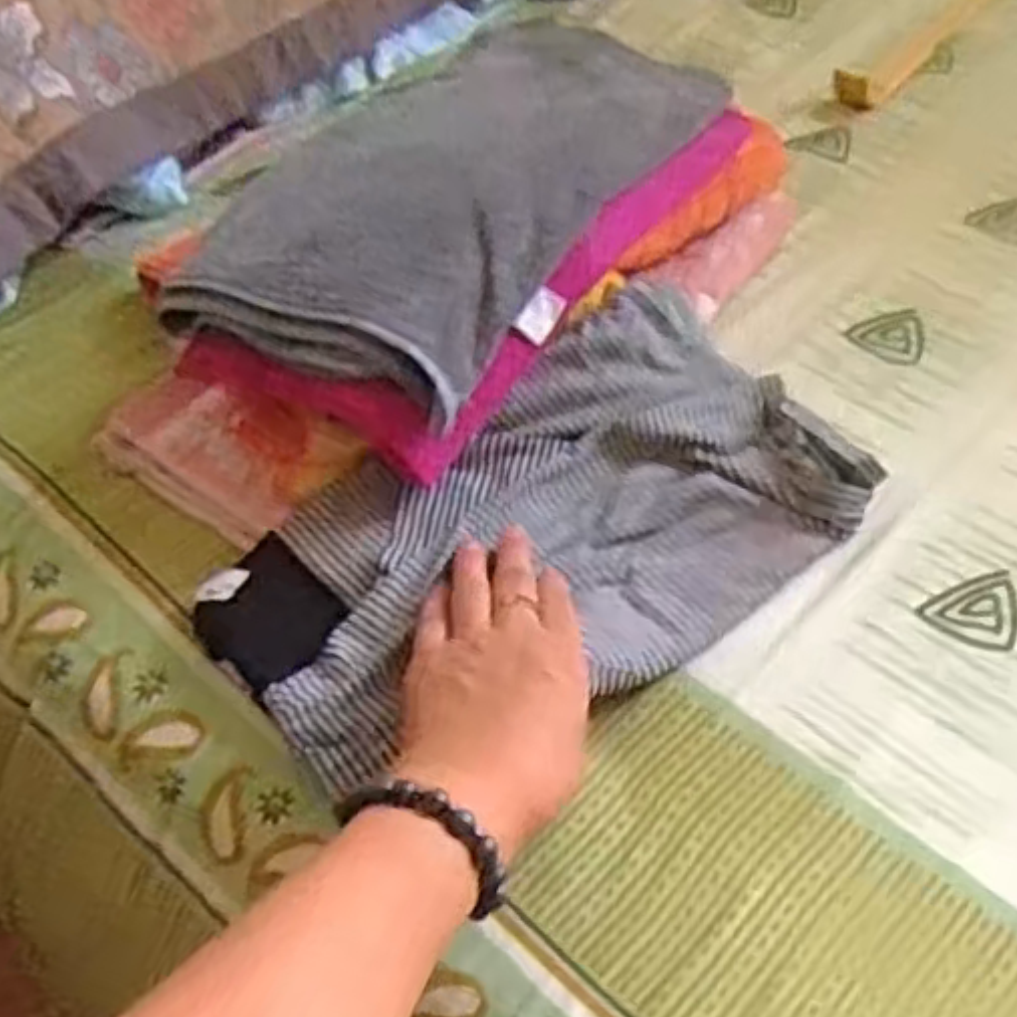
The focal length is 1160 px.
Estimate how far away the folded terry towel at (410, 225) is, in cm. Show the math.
Edges: (162, 322), (730, 91)
Real size: about 33.7 cm
Size in the image = sqrt((730 - 162)^2 + (322 - 91)^2) = 613 px
Depth = focal length * real size / size in the image = 1160 * 33.7 / 613 = 63.8 cm
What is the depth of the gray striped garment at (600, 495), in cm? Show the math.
Edges: (278, 729), (792, 394)
Real size: about 30.1 cm
Size in the image = sqrt((792 - 278)^2 + (729 - 394)^2) = 614 px
Depth = focal length * real size / size in the image = 1160 * 30.1 / 614 = 56.9 cm
